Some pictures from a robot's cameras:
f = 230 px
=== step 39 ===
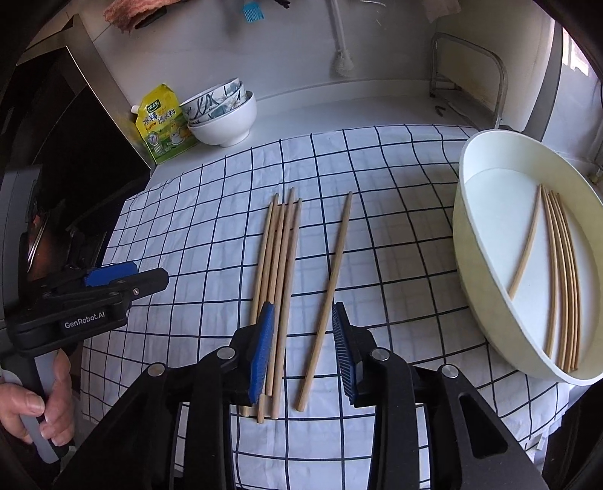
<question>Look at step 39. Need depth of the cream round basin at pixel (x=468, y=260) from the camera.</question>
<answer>0.146 metres.</answer>
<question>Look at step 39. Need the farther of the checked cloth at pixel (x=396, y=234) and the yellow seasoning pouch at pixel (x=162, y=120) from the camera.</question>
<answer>The yellow seasoning pouch.</answer>
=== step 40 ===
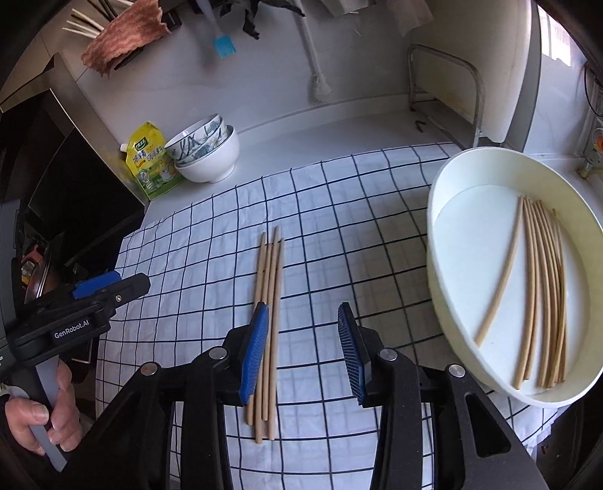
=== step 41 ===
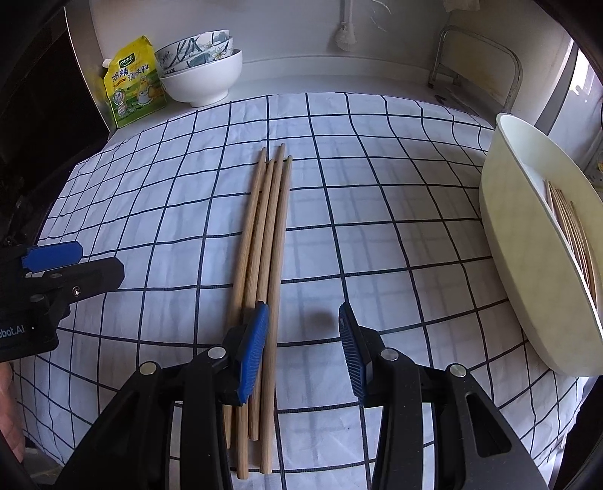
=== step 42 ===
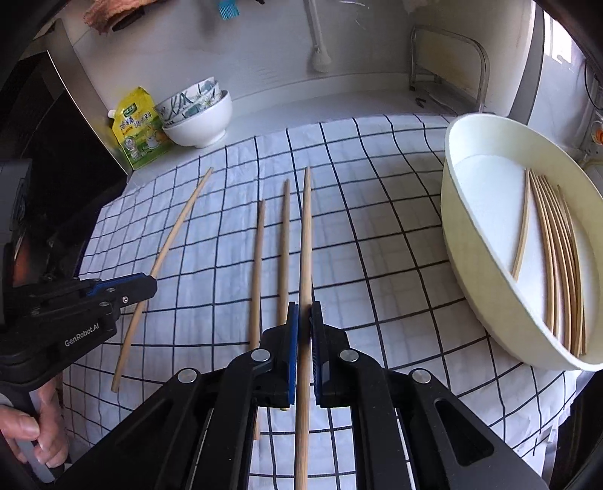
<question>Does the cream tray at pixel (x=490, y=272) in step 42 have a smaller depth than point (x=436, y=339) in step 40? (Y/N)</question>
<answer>Y.</answer>
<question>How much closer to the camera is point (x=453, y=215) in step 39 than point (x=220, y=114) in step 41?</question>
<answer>0.047 metres.</answer>
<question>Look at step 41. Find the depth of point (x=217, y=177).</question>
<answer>0.193 metres.</answer>
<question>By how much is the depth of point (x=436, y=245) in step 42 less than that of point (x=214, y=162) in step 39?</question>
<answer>0.151 metres.</answer>
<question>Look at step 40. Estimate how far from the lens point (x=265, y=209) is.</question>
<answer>0.337 metres.</answer>
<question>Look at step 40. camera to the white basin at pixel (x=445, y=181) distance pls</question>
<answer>0.202 metres.</answer>
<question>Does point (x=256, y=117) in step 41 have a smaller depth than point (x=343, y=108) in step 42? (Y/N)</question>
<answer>Y.</answer>
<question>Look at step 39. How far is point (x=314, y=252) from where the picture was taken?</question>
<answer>0.240 metres.</answer>
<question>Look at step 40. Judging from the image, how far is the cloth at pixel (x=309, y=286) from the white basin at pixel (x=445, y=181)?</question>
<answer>0.192 metres.</answer>
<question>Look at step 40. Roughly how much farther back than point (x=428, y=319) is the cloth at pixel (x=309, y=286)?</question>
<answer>0.057 metres.</answer>
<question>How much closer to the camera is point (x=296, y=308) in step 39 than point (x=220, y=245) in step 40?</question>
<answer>0.112 metres.</answer>
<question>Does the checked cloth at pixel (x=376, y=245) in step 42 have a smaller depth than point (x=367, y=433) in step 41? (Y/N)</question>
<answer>N.</answer>
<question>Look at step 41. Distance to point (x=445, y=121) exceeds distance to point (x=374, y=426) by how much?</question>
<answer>0.120 metres.</answer>
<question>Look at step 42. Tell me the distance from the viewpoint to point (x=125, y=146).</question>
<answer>0.372 metres.</answer>
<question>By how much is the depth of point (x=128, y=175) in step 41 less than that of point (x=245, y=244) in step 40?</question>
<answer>0.104 metres.</answer>
